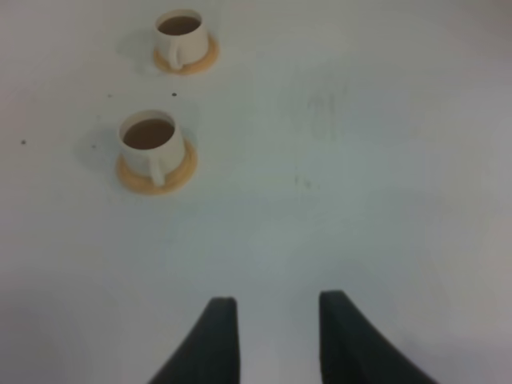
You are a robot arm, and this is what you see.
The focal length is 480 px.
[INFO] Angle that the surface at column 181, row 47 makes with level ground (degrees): 85
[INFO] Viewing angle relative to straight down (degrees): 38
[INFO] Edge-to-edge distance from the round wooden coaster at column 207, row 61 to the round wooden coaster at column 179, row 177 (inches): 4.7
